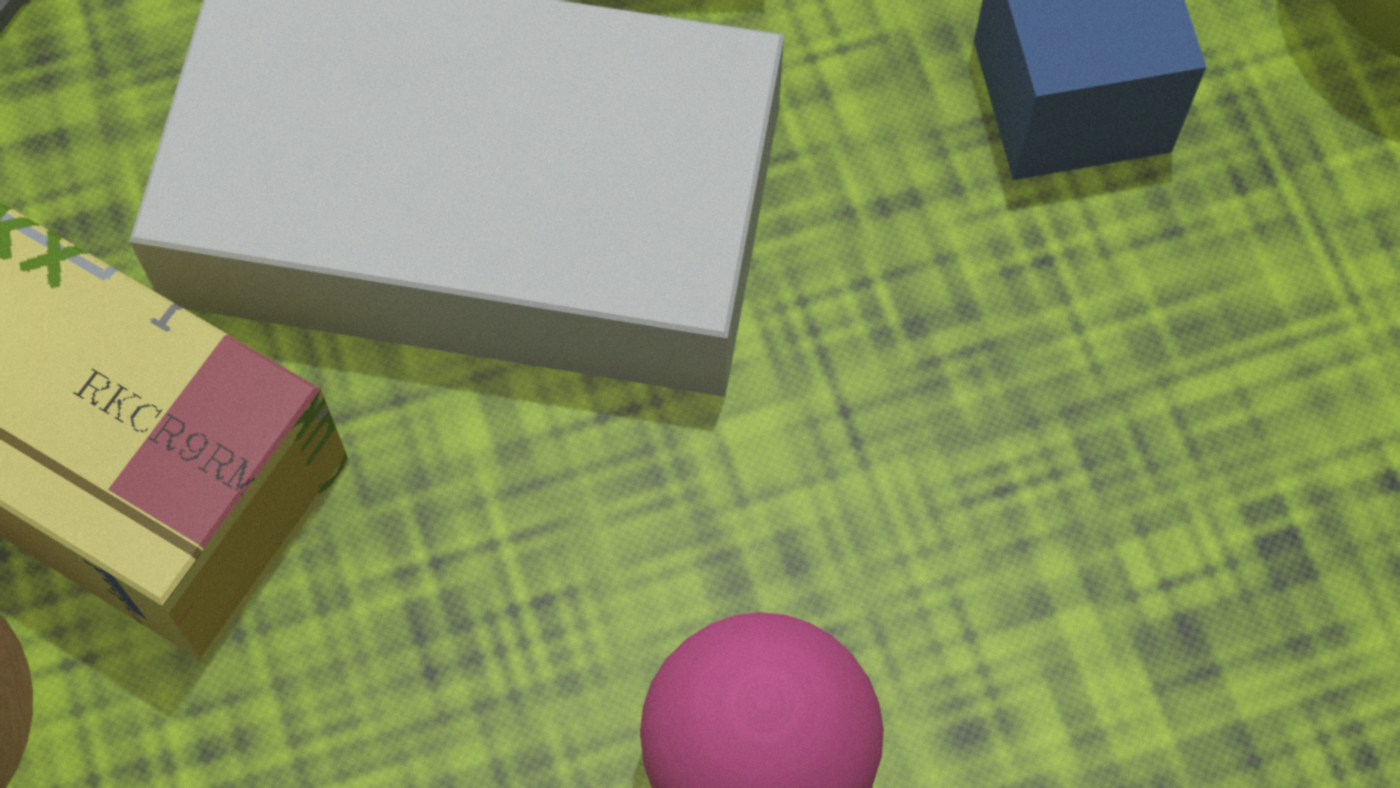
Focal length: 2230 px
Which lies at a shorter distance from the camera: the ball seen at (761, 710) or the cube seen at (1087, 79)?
The ball
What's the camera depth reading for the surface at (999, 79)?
43.6cm
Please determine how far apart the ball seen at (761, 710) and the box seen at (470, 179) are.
11.5cm
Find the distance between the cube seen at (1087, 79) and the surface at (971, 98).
4.0cm
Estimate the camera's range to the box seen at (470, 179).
40.7cm
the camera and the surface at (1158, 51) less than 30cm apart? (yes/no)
No
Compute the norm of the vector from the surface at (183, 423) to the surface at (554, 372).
7.5cm
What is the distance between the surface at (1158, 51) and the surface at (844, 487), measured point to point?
10.0cm
